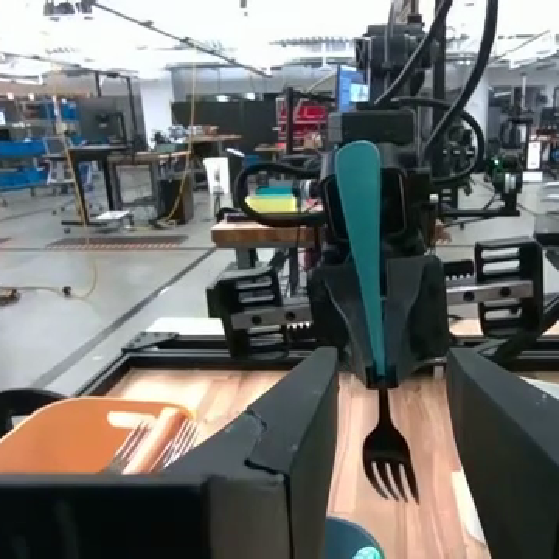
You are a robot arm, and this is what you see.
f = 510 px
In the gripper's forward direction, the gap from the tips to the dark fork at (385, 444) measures 4 in.
